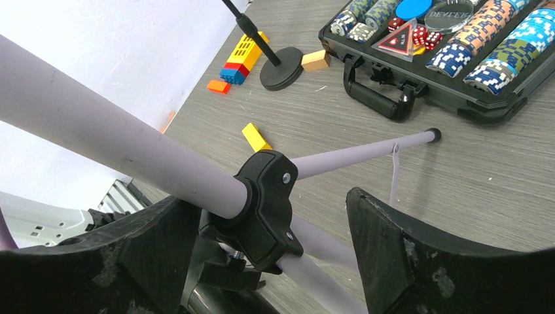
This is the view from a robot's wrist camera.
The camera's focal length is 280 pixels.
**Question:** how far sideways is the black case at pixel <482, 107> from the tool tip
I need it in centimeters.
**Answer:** Right: 22.9cm.

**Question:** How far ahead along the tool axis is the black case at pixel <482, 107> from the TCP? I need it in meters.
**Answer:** Approx. 0.160m.

